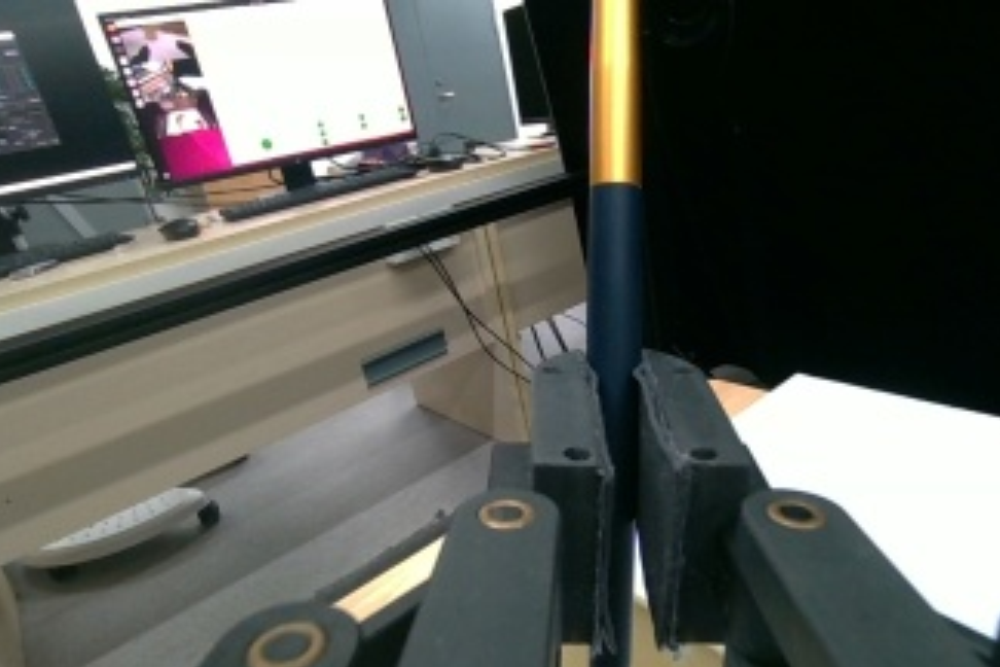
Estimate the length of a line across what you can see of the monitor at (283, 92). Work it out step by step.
Actual span ≈ 59.0 cm
Opposite edges: (129, 102), (403, 86)
Apparent span = √((403 − 129)² + (102 − 86)²) = 274 px
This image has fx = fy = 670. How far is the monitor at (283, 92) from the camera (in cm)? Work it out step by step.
Depth = focal length × actual span ÷ apparent span = 670 × 59.0 ÷ 274 = 144.3 cm
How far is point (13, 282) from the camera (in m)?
1.14
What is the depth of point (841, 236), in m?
1.09
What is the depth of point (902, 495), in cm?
39.5
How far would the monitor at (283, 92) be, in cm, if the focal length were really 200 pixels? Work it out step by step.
Depth = focal length × actual span ÷ apparent span = 200 × 59.0 ÷ 274 = 43.1 cm
